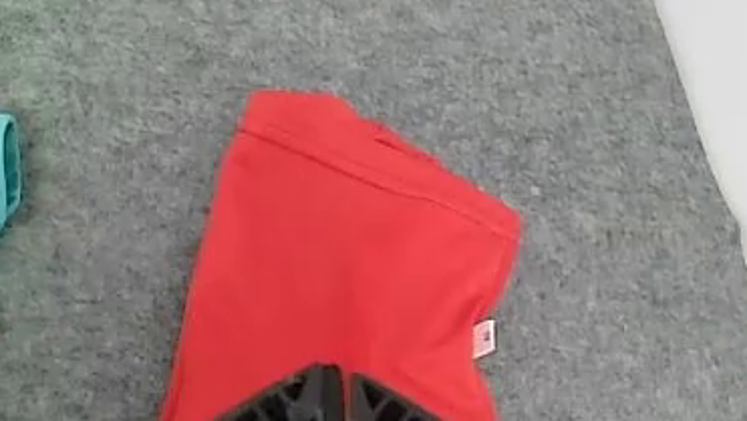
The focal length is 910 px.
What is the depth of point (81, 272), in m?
0.360
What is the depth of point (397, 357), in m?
0.361
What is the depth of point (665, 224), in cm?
52.8
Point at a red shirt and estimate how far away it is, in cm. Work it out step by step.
Position in the image: (349, 266)
Edge pixels: (194, 269), (507, 283)
Size in the image = √((507 - 194)² + (283 - 269)²) = 313 px
Actual size ≈ 13.2 cm
Depth = focal length × actual size / size in the image = 910 × 13.2 / 313 = 38.4 cm
